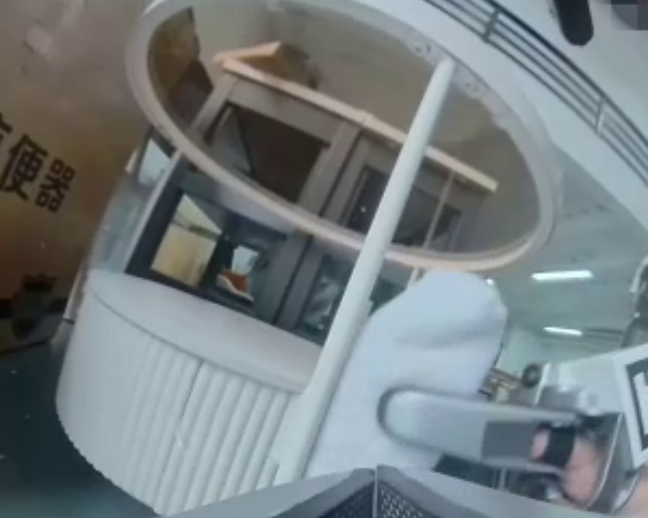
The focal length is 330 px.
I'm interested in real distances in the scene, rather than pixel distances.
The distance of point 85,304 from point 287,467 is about 0.25 metres.
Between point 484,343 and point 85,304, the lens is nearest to point 484,343.
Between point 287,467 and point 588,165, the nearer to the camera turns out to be point 287,467.
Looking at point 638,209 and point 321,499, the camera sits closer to point 321,499.
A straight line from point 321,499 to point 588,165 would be 3.41 metres long.
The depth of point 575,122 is 2.38 metres.
